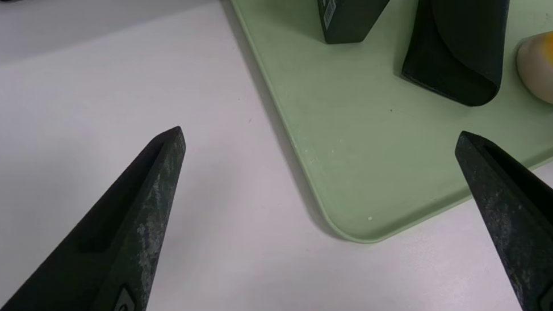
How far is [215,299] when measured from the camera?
254 mm

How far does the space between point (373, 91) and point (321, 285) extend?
0.155 metres

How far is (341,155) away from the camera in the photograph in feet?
0.919

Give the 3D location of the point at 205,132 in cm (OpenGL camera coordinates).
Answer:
(-5.3, 1.7, -27.8)

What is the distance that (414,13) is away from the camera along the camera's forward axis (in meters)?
0.311

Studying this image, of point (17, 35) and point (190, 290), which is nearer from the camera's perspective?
point (190, 290)

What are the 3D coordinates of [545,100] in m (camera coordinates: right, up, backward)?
(0.227, 0.046, -0.296)

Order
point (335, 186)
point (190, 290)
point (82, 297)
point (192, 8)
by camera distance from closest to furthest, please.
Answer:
point (82, 297) → point (190, 290) → point (335, 186) → point (192, 8)

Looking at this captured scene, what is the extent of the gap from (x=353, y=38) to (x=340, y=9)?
0.046 m

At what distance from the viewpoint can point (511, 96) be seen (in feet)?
0.992

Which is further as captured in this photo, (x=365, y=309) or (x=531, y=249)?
(x=365, y=309)

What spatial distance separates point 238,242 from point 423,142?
163mm

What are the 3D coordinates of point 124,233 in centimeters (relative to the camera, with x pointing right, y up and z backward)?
(-3.2, -1.6, -7.8)

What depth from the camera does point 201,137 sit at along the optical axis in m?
0.277

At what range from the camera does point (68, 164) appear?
10.44 inches

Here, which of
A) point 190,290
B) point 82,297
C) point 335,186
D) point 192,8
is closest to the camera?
point 82,297

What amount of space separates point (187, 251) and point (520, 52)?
316 mm

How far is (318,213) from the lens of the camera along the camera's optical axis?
272mm

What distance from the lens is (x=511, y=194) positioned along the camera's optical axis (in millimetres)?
90

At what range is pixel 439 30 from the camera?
273mm

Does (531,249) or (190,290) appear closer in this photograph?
(531,249)

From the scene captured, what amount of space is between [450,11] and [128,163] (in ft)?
0.883

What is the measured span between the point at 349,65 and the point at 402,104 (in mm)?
54
